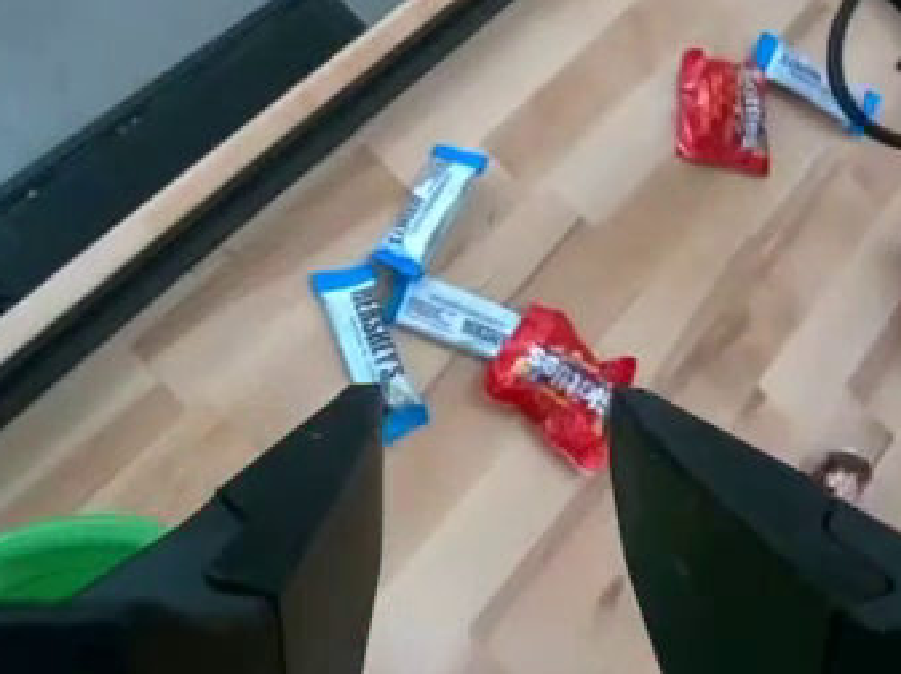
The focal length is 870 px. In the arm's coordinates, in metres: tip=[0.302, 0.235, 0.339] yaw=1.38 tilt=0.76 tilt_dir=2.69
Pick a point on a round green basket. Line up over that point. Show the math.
Round green basket: pixel (44, 560)
Where the gripper would land: (280, 566)
Offset right in the image: about -0.088 m
Offset up in the image: about -0.006 m
Image right, in the arm's axes = (cos(yaw), sin(yaw)) = (cos(1.38), sin(1.38)) = (0.190, 0.982)
Image up, in the arm's axes = (-sin(yaw), cos(yaw)) = (-0.982, 0.190)
Move = offset right * image right + offset up * image up = -0.088 * (0.190, 0.982) + (-0.006) * (-0.982, 0.190) = (-0.011, -0.088) m
Goal = tip + move = (0.302, 0.235) + (-0.011, -0.088) = (0.291, 0.147) m
Length of the move = sqrt((-0.011)^2 + (-0.088)^2) = 0.089 m
Lined up before moving (within 0.02 m)? 0.089 >= 0.02, so no
